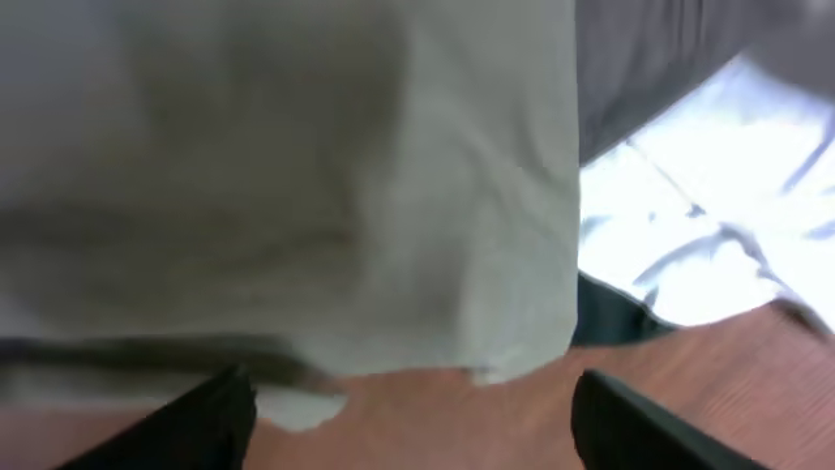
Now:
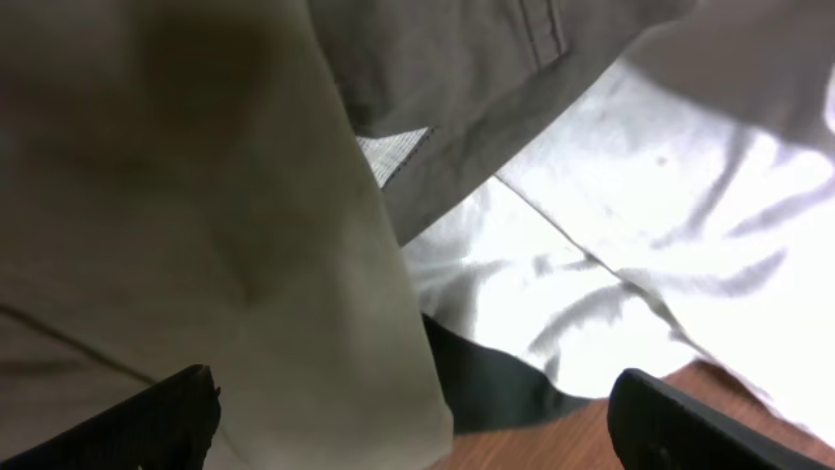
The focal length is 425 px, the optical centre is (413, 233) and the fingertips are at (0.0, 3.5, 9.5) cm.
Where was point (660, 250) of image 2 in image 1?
[761, 202]
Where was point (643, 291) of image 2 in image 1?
[740, 236]
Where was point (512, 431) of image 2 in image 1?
[610, 348]
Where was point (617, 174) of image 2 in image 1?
[729, 143]
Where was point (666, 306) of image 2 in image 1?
[758, 248]
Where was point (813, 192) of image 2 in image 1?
out of view
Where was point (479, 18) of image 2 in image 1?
[652, 19]
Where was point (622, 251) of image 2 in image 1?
[726, 204]
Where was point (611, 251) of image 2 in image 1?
[716, 203]
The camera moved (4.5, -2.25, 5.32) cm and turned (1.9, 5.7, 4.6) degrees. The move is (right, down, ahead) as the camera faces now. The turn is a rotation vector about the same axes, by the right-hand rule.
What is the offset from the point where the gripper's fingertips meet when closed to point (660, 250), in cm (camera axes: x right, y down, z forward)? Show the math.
Match in image 1: (761, 202)
Lens distortion: small
Corrected for the turn = (761, 202) rotated by (-1.9, -5.7, -4.6) degrees = (692, 194)
Parallax in y = 194 - 250 = -56 px
Pixels from centre = 194 - 233 = -39 px
Depth = (focal length * move down - pixels from centre * move ahead) / parallax = (425 * (-2.25) - (-39) * 5.32) / (-56) = (-956.25 - (-207.48)) / (-56) = -748.77 / (-56) = 13.4 cm
Right of the camera = (x - centre x) * depth / focal length = (660 - 413) * 13.4 / 425 = 7.8 cm
Down from the camera = (y - centre y) * depth / focal length = (250 - 233) * 13.4 / 425 = 0.5 cm
From the fingertips = (right, down, depth) - fingertips = (7.8, 0.5, 13.4) - (0.0, 3.5, 9.5) = (7.8, -3.0, 3.9) cm
Between the fingers? no
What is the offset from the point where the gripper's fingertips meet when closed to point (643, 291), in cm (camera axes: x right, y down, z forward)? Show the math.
Match in image 1: (740, 236)
Lens distortion: small
Corrected for the turn = (740, 236) rotated by (-1.9, -5.7, -4.6) degrees = (677, 227)
Parallax in y = 227 - 291 = -64 px
Pixels from centre = 227 - 233 = -6 px
Depth = (focal length * move down - pixels from centre * move ahead) / parallax = (425 * (-2.25) - (-6) * 5.32) / (-64) = (-956.25 - (-31.92)) / (-64) = -924.33 / (-64) = 14.4 cm
Right of the camera = (x - centre x) * depth / focal length = (643 - 413) * 14.4 / 425 = 7.8 cm
Down from the camera = (y - centre y) * depth / focal length = (291 - 233) * 14.4 / 425 = 2.0 cm
From the fingertips = (right, down, depth) - fingertips = (7.8, 2.0, 14.4) - (0.0, 3.5, 9.5) = (7.8, -1.5, 4.9) cm
Between the fingers? no
